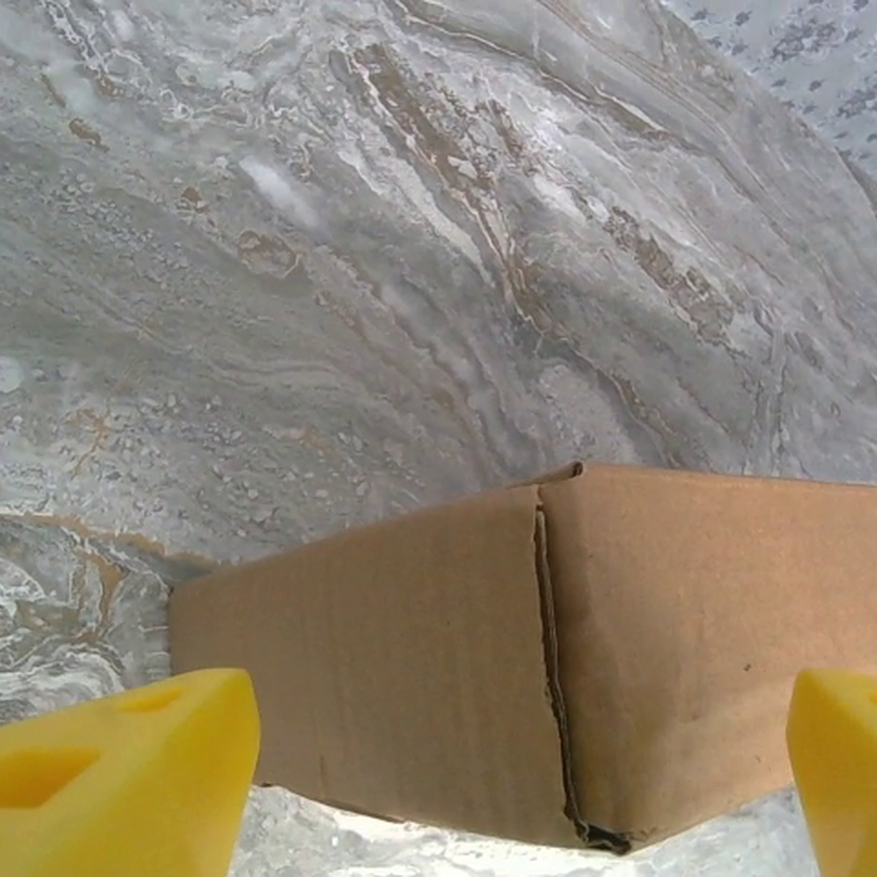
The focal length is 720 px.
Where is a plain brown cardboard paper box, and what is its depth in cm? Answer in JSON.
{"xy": [558, 658], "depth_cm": 10.3}
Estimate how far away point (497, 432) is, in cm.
31.0
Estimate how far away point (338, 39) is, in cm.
29.6
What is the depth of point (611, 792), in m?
0.099
